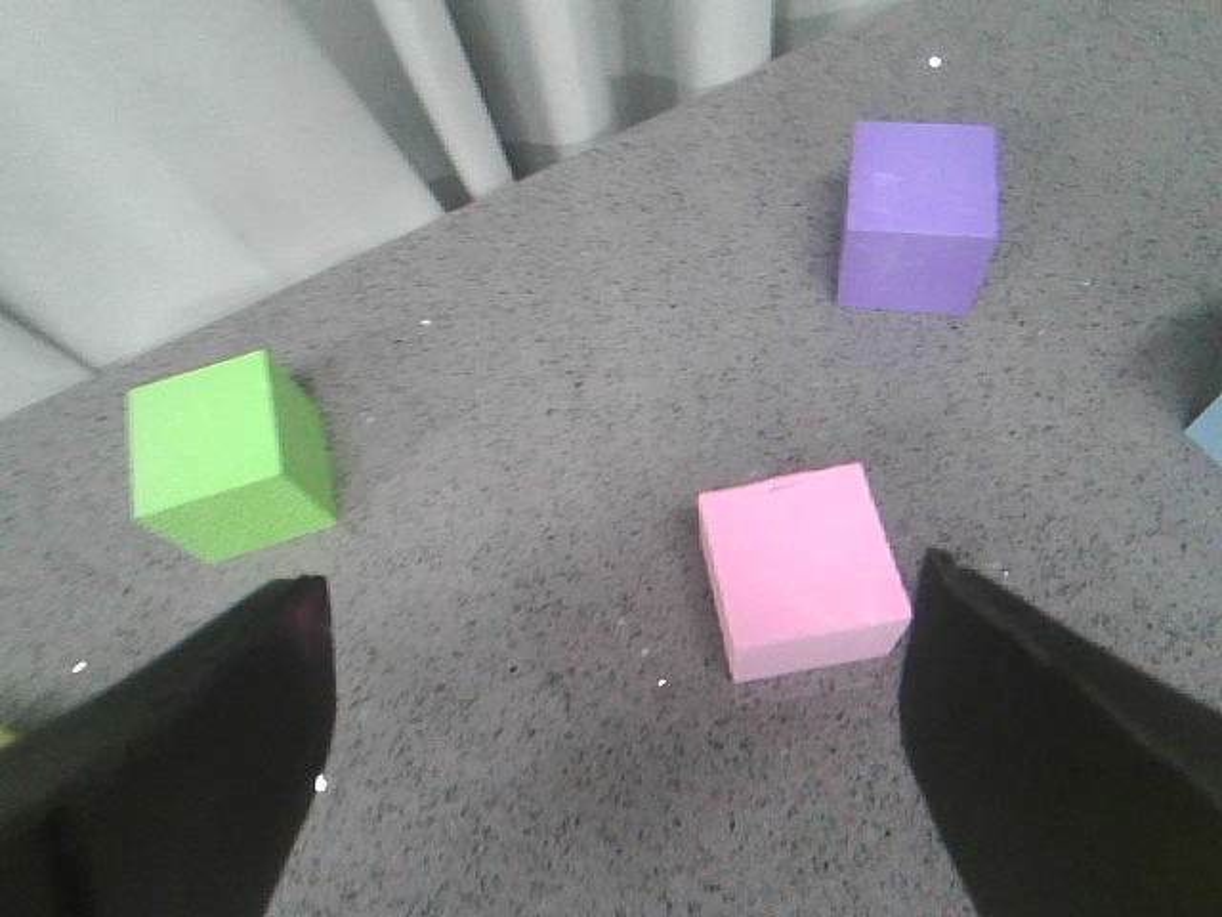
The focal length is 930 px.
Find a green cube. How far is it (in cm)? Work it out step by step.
Position in the image: (226, 438)
Edge pixels: (131, 488), (323, 430)
Apparent size = √((323 − 131)² + (488 − 430)²) = 201 px
Physical size ≈ 8.4 cm
Depth = focal length × physical size ÷ apparent size = 930 × 8.4 ÷ 201 = 38.9 cm
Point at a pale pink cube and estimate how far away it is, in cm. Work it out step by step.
Position in the image: (808, 591)
Edge pixels: (785, 476), (824, 665)
Apparent size = √((824 − 785)² + (665 − 476)²) = 193 px
Physical size ≈ 7.4 cm
Depth = focal length × physical size ÷ apparent size = 930 × 7.4 ÷ 193 = 35.7 cm
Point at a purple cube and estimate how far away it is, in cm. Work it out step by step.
Position in the image: (923, 220)
Edge pixels: (915, 309), (927, 124)
Apparent size = √((927 − 915)² + (309 − 124)²) = 185 px
Physical size ≈ 8.0 cm
Depth = focal length × physical size ÷ apparent size = 930 × 8.0 ÷ 185 = 40.2 cm
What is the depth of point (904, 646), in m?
0.370
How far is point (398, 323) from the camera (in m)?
0.469
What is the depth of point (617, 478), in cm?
41.8
